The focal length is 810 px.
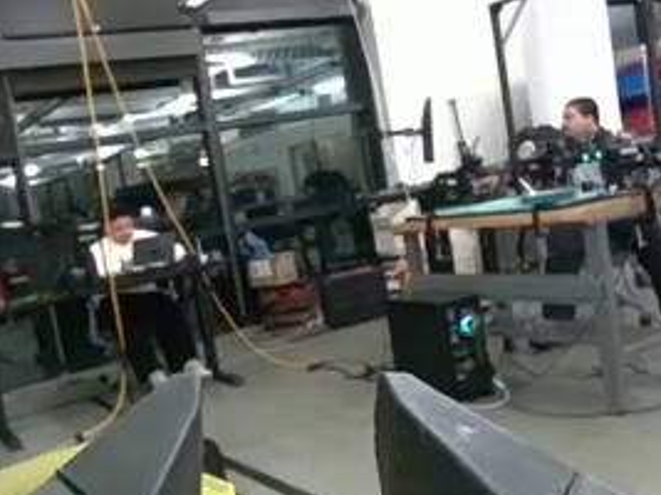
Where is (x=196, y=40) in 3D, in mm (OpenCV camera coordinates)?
(-915, -1393, 5467)

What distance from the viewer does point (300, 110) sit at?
5.789 meters

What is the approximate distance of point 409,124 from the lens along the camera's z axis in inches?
227.05

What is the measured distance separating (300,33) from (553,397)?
10.809 feet

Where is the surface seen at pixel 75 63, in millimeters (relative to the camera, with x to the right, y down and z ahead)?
(-1627, -1174, 5051)

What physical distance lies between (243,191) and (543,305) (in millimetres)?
2341

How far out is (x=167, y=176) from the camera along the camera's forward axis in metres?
5.299

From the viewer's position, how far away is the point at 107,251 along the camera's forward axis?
4.613 meters

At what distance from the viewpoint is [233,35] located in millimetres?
5606

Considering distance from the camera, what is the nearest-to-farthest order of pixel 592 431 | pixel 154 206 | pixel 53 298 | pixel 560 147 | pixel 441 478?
1. pixel 441 478
2. pixel 592 431
3. pixel 560 147
4. pixel 53 298
5. pixel 154 206

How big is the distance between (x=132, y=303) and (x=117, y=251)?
1.472 ft

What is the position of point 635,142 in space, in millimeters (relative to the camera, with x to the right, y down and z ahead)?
(1291, -448, 3679)

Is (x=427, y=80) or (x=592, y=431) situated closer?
(x=592, y=431)

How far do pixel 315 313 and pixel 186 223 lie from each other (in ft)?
3.771

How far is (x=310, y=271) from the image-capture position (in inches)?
227.60

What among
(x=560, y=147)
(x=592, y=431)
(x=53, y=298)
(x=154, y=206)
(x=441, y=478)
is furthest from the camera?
(x=154, y=206)

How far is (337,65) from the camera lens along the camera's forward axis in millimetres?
5936

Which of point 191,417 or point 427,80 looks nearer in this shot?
point 191,417

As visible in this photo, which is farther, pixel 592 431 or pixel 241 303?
pixel 241 303

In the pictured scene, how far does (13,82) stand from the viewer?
15.860ft

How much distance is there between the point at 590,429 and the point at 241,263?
2900mm

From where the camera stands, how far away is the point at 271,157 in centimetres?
566.7

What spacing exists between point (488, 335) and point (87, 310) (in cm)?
247.2
